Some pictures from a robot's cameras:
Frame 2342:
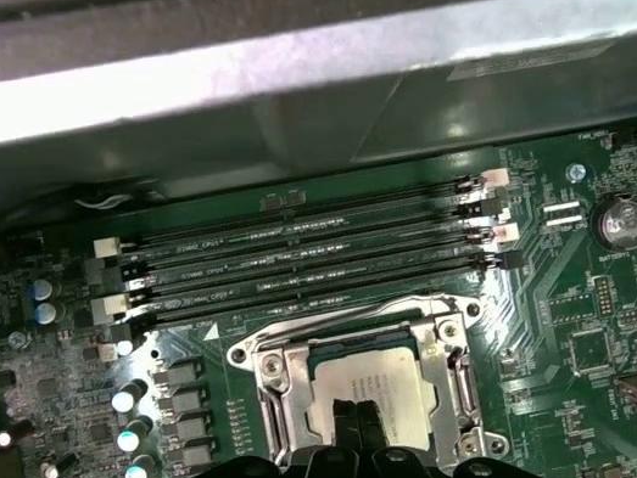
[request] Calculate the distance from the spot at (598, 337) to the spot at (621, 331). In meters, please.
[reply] roughly 0.010 meters
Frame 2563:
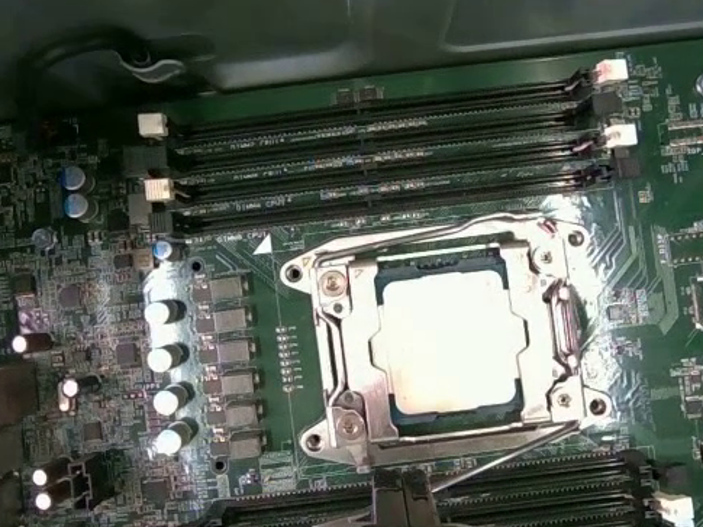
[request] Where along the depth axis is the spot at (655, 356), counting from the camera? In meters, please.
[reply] roughly 0.187 meters
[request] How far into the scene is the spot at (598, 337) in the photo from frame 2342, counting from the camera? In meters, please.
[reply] roughly 0.194 meters
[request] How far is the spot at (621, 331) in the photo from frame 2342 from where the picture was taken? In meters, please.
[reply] roughly 0.194 meters
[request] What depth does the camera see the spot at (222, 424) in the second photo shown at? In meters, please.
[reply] roughly 0.189 meters
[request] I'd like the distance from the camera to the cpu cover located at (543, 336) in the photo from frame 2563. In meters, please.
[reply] roughly 0.182 meters
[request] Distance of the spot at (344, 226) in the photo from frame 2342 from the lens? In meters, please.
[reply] roughly 0.189 meters
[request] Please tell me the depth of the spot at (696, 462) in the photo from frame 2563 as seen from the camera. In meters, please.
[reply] roughly 0.185 meters
